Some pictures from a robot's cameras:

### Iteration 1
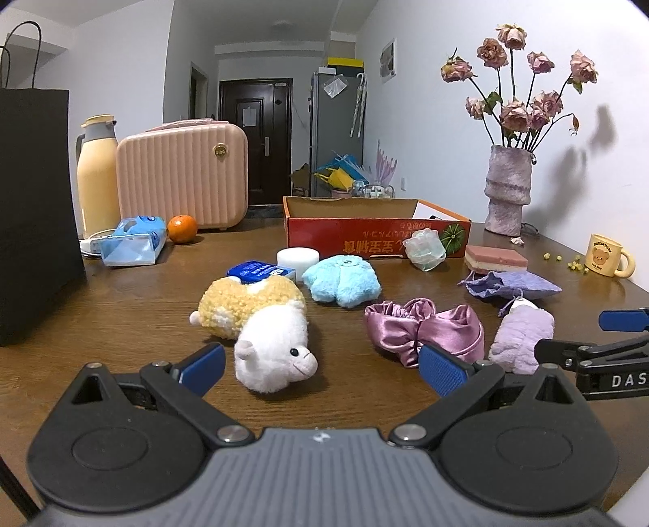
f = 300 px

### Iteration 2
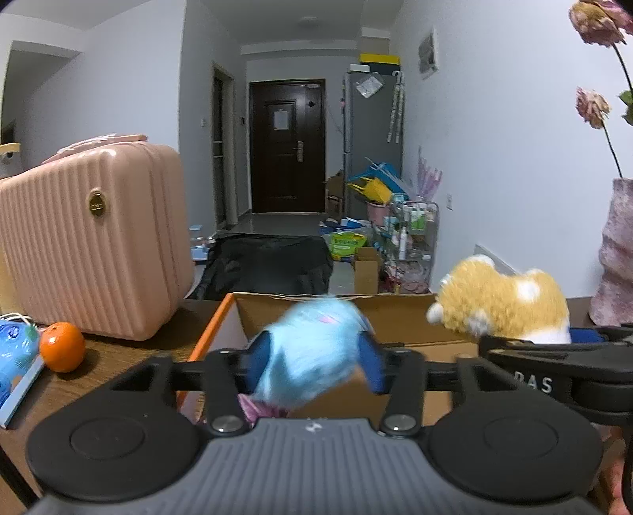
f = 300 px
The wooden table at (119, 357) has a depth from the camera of 0.289 m.
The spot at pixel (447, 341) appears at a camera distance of 0.324 m.
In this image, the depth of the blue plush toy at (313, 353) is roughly 0.144 m.
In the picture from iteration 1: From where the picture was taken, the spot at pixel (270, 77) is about 4.085 m away.
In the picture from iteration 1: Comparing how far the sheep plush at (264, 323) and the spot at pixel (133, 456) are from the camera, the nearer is the spot at pixel (133, 456).
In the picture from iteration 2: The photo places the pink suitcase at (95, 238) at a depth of 0.252 m.
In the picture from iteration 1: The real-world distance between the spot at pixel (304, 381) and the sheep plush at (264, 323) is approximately 0.058 m.
